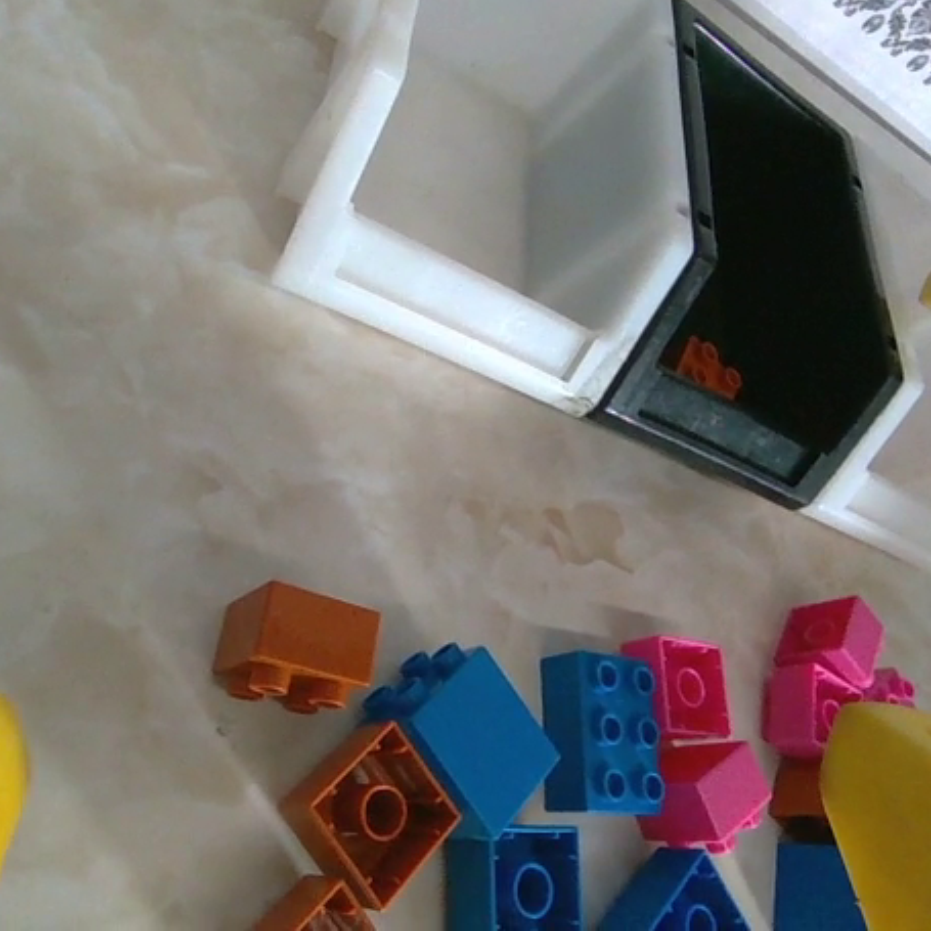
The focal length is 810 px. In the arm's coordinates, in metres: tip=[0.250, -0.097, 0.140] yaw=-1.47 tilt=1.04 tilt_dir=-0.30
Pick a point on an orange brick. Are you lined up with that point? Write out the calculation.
Orange brick: at (297, 645)
Spot straight below the gripper: (122, 790)
Gap right in the picture: about 0.028 m
Gap up in the picture: about 0.032 m
Picture right, in the arm's axes = (cos(yaw), sin(yaw)) = (cos(-1.47), sin(-1.47)) = (0.101, -0.995)
Picture up, in the arm's axes = (-sin(yaw), cos(yaw)) = (0.995, 0.101)
Move = gap right * picture right + gap up * picture up = 0.028 * (0.101, -0.995) + 0.032 * (0.995, 0.101) = (0.035, -0.025) m
Goal = tip + move = (0.250, -0.097) + (0.035, -0.025) = (0.285, -0.122) m
Distance to move = sqrt(0.035^2 + (-0.025)^2) = 0.043 m
Lined up (within 0.02 m)? 0.043 >= 0.02, so no
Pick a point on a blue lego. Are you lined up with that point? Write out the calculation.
Blue lego: at (475, 731)
Spot straight below the gripper: (122, 790)
Gap right in the picture: about 0.080 m
Gap up in the picture: about 0.016 m
Picture right, in the arm's axes = (cos(yaw), sin(yaw)) = (cos(-1.47), sin(-1.47)) = (0.101, -0.995)
Picture up, in the arm's axes = (-sin(yaw), cos(yaw)) = (0.995, 0.101)
Move = gap right * picture right + gap up * picture up = 0.080 * (0.101, -0.995) + 0.016 * (0.995, 0.101) = (0.024, -0.078) m
Goal = tip + move = (0.250, -0.097) + (0.024, -0.078) = (0.274, -0.175) m
Distance to move = sqrt(0.024^2 + (-0.078)^2) = 0.082 m
Lined up (within 0.02 m)? 0.082 >= 0.02, so no
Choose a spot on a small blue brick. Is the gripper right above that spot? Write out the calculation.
Small blue brick: at (815, 891)
Spot straight below the gripper: (122, 790)
Gap right in the picture: about 0.238 m
Gap up in the picture: about -0.025 m
Picture right, in the arm's axes = (cos(yaw), sin(yaw)) = (cos(-1.47), sin(-1.47)) = (0.101, -0.995)
Picture up, in the arm's axes = (-sin(yaw), cos(yaw)) = (0.995, 0.101)
Move = gap right * picture right + gap up * picture up = 0.238 * (0.101, -0.995) + (-0.025) * (0.995, 0.101) = (-0.001, -0.239) m
Goal = tip + move = (0.250, -0.097) + (-0.001, -0.239) = (0.249, -0.336) m
Distance to move = sqrt((-0.001)^2 + (-0.239)^2) = 0.239 m
Lined up (within 0.02 m)? 0.239 >= 0.02, so no
